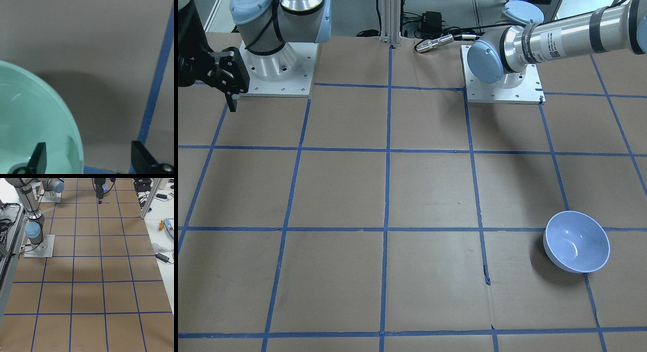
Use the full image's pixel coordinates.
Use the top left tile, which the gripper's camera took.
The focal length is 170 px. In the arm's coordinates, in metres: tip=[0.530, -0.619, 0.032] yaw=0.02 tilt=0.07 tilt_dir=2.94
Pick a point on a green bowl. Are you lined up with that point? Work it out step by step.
Green bowl: at (4, 120)
Going straight down, the gripper lands at: (87, 135)
Gap right in the image ≈ -0.093 m
Gap up in the image ≈ 0.021 m
Image right, in the arm's axes = (cos(yaw), sin(yaw)) = (cos(0.02), sin(0.02)) = (1.000, 0.020)
Image up, in the arm's axes = (-sin(yaw), cos(yaw)) = (-0.020, 1.000)
Move = gap right × image right + gap up × image up = -0.093 × (1.000, 0.020) + 0.021 × (-0.020, 1.000) = (-0.093, 0.019) m
Goal = tip + move = (0.530, -0.619) + (-0.093, 0.019) = (0.437, -0.600) m
Length of the move = √((-0.093)² + 0.019²) = 0.095 m
Lined up (within 0.02 m)? 0.095 ≥ 0.02, so no
